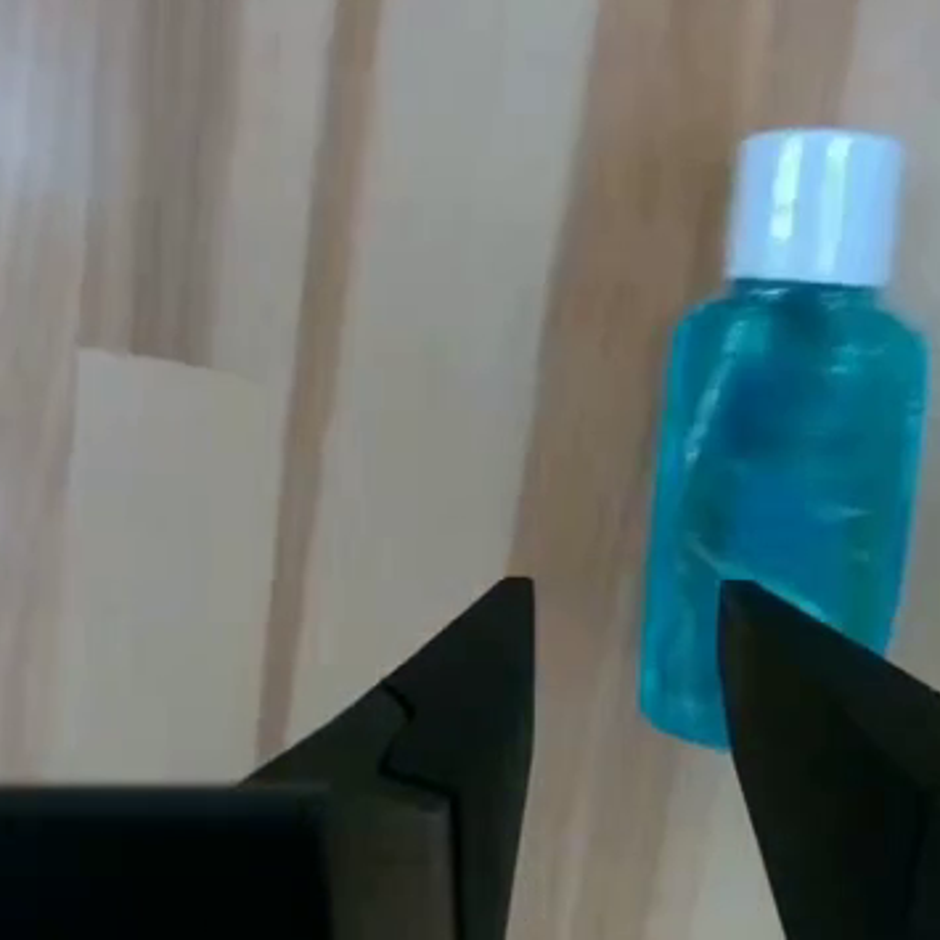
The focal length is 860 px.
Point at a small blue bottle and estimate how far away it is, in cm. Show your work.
Pixel: (790, 470)
Opposite edges: (661, 425), (921, 455)
Size in pixels = √((921 − 661)² + (455 − 425)²) = 262 px
Real size ≈ 3.7 cm
Depth = focal length × real size / size in pixels = 860 × 3.7 / 262 = 12.1 cm
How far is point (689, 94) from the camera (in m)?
0.133
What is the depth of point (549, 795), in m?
0.157
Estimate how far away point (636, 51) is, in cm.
13.3
